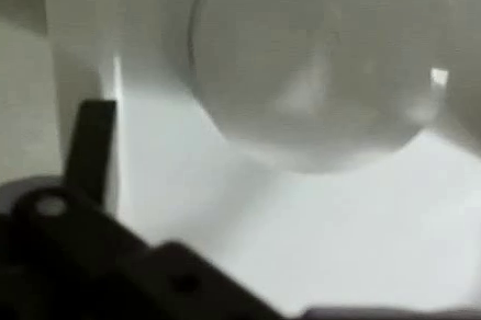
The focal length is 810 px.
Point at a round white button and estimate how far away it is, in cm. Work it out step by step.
Location: (322, 12)
Edge pixels: (190, 44), (448, 44)
Apparent size = 448 − 190 = 258 px
Real size ≈ 5.2 cm
Distance from the camera = focal length × real size / apparent size = 810 × 5.2 / 258 = 16.3 cm
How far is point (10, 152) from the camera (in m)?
0.348
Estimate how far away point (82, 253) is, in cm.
10.4
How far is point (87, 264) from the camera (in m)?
0.099
